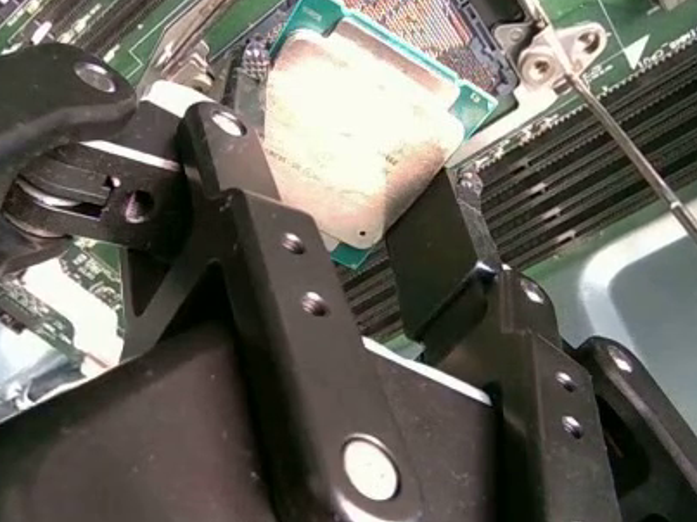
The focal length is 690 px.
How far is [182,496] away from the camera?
0.201ft

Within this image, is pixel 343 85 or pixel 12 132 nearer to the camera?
pixel 12 132

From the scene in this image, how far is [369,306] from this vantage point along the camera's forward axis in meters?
0.218

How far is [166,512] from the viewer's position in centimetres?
5.9

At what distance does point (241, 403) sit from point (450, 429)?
0.099 ft

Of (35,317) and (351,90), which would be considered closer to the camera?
(351,90)

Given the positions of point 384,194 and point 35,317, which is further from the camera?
point 35,317

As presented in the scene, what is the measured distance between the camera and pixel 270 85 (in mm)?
140

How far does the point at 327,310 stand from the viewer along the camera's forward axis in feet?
0.280

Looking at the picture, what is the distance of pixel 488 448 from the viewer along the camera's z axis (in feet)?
0.301

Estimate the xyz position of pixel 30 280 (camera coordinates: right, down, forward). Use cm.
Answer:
(-6.7, 0.4, 14.1)

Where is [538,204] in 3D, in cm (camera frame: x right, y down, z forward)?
(5.4, -1.6, 20.1)

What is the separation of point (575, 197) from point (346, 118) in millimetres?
86

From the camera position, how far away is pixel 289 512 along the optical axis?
6.4 centimetres

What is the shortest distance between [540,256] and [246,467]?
161 millimetres

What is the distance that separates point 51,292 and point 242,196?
7.0 cm

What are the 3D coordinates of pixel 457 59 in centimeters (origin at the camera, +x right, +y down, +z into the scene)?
(2.6, -4.8, 16.9)

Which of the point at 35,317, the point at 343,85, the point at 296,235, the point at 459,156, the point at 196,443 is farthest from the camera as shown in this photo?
the point at 35,317

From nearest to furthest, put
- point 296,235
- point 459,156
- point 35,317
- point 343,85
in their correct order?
point 296,235 → point 343,85 → point 459,156 → point 35,317

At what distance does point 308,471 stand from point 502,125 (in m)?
0.139

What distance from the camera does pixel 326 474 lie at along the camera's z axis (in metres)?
0.064

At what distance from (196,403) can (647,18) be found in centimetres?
15.0

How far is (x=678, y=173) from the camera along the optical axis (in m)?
0.196
